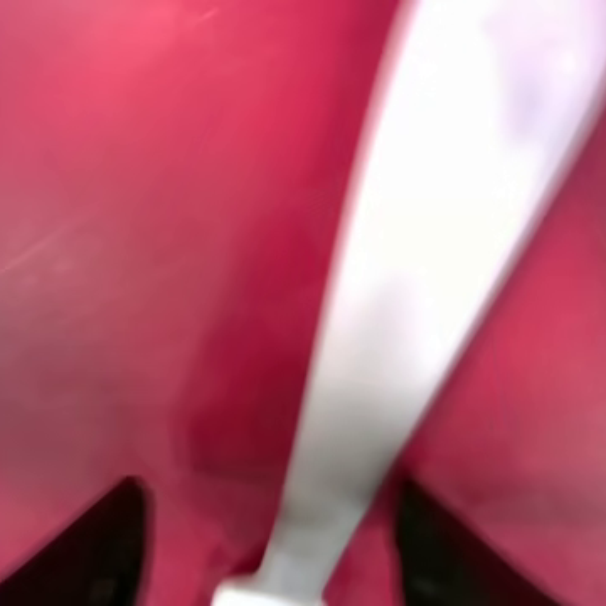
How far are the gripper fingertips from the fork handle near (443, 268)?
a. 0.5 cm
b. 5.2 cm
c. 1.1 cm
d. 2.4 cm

b

